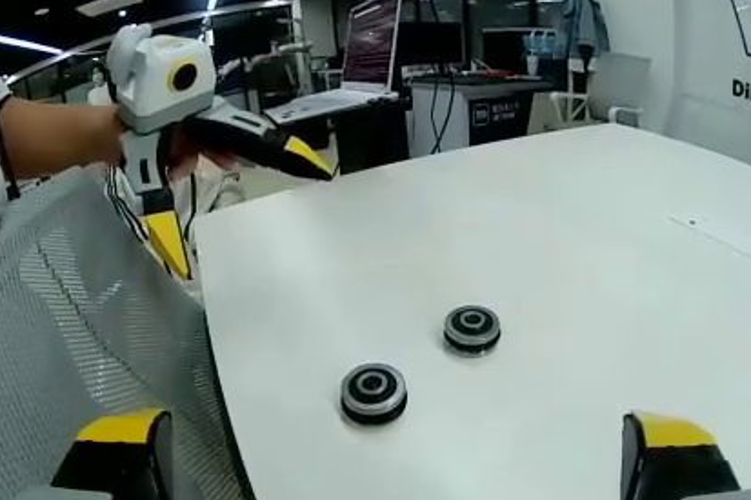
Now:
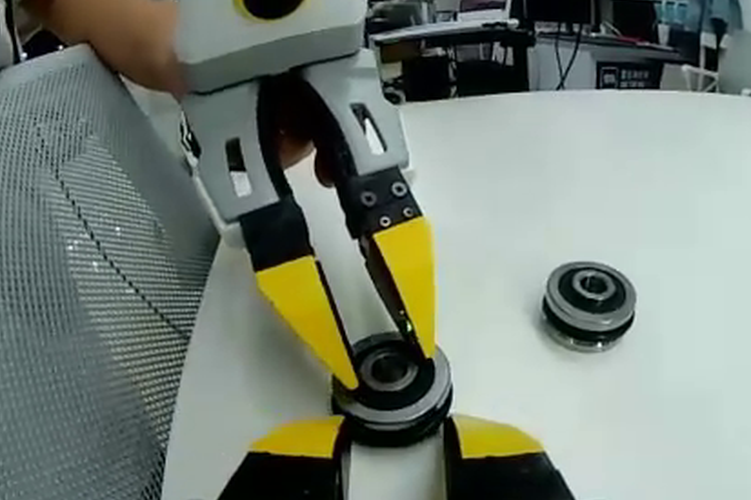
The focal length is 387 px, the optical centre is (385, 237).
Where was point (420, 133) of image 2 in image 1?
[330, 213]
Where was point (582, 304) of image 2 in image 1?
[468, 331]
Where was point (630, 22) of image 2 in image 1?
[499, 55]
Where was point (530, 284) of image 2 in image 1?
[431, 322]
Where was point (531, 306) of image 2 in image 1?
[435, 334]
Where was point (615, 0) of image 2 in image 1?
[485, 34]
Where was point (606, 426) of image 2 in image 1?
[493, 393]
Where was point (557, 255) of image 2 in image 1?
[445, 295]
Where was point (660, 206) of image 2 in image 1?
[518, 253]
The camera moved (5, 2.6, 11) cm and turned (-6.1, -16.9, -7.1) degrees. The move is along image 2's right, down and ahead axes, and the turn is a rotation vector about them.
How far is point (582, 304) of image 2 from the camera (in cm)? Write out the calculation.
Match in image 1: (468, 331)
Lens distortion: too large to triangulate
Depth by eye ≈ 14.1 cm
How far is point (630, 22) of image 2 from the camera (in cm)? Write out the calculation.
Match in image 1: (499, 55)
Lens distortion: too large to triangulate
Depth by eye ≈ 230.6 cm
